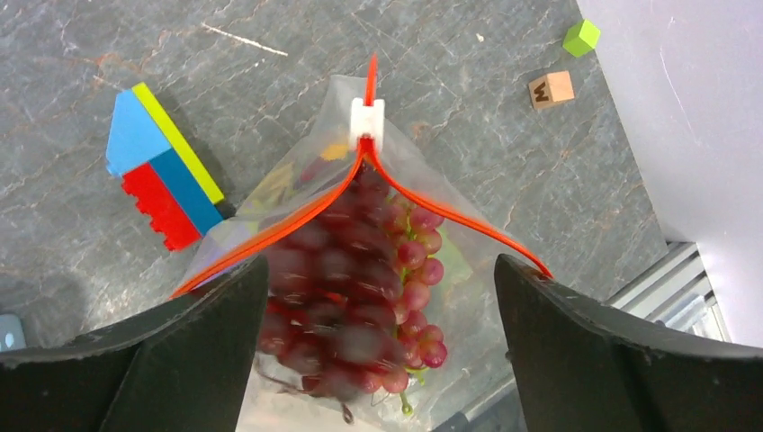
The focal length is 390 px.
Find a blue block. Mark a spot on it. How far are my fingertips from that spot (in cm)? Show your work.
Where the fingertips would meet: at (382, 265), depth: about 14.9 cm
Blue block: at (167, 166), depth: about 27.1 cm
Forward = object depth - fingertip depth = 27.1 - 14.9 = 12.2 cm
Right of the fingertips: about -15.2 cm
Down from the fingertips: about -5.4 cm
Distance = sqrt(forward^2 + right^2 + down^2) = sqrt(12.2^2 + (-15.2)^2 + (-5.4)^2) = 20.2 cm
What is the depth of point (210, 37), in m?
0.31
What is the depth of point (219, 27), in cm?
31.6
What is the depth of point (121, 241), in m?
0.29
